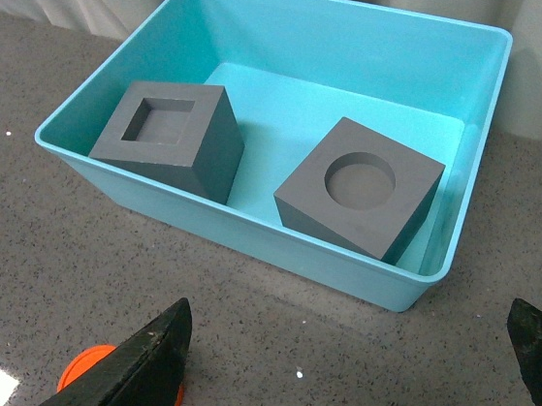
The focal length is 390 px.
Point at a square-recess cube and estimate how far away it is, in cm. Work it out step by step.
Pixel: (173, 135)
Edge pixels: (116, 107), (241, 152)
Span in the image = √((241 - 116)² + (152 - 107)²) = 133 px
Actual span ≈ 11.6 cm
Distance = focal length × actual span / span in the image = 390 × 11.6 / 133 = 34.0 cm
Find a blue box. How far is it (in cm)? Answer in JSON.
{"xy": [302, 60], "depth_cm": 42.6}
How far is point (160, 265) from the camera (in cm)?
34.7
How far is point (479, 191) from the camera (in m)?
0.36
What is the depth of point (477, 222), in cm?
34.6
